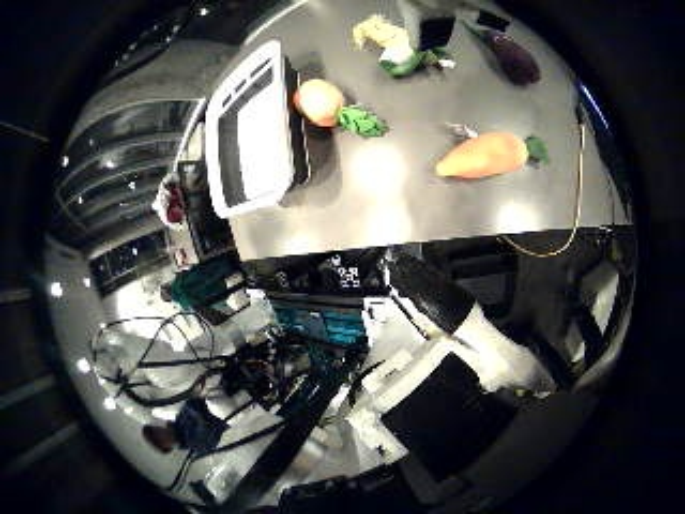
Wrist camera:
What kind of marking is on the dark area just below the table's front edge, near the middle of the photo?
There is a black-and-white blocky pattern that looks like a printed square code.
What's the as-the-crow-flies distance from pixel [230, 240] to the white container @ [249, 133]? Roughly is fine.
~2038 mm.
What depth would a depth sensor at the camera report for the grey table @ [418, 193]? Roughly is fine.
~256 mm.
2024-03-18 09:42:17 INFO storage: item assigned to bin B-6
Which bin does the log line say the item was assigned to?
The item was assigned to bin B-6.
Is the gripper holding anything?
No, the gripper doesn't appear to be holding anything.
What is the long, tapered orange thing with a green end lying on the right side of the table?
A toy carrot
